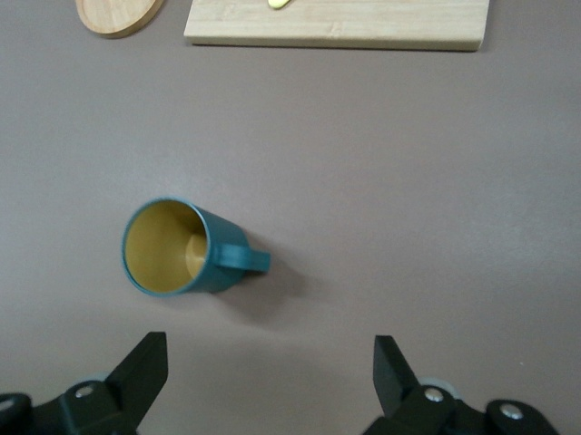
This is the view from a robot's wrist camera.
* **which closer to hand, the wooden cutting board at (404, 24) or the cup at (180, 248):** cup
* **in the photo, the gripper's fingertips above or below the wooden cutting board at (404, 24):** below
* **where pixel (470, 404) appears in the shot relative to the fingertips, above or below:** below
